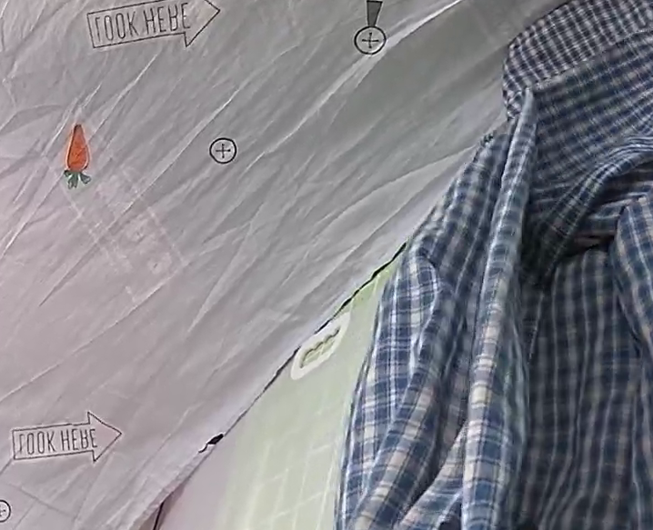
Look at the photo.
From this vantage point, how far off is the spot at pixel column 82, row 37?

59.7 cm.

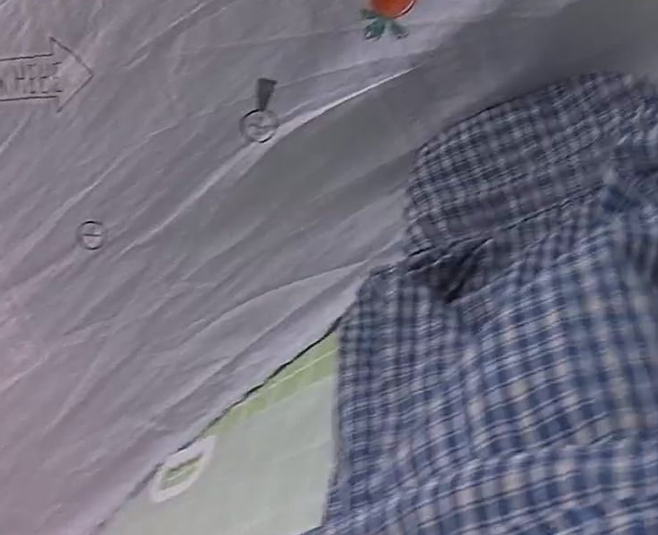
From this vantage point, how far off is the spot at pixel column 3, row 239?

53.0 cm.

